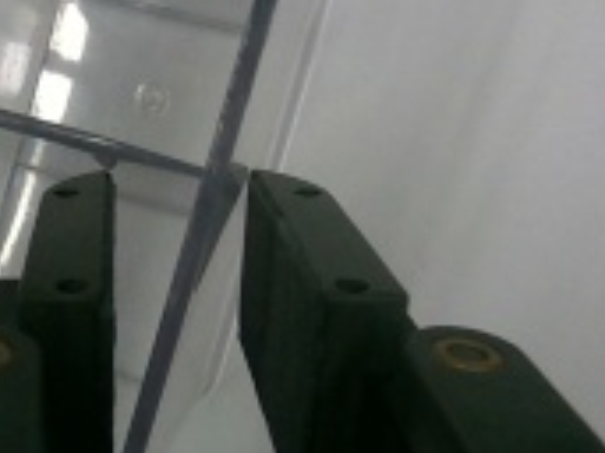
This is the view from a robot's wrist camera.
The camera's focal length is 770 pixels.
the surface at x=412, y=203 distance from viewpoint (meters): 0.183
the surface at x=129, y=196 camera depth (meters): 0.181
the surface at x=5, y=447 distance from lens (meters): 0.059
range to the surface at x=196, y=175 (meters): 0.175
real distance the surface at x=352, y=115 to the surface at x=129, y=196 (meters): 0.055
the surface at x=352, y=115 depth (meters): 0.183
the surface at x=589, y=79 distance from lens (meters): 0.183
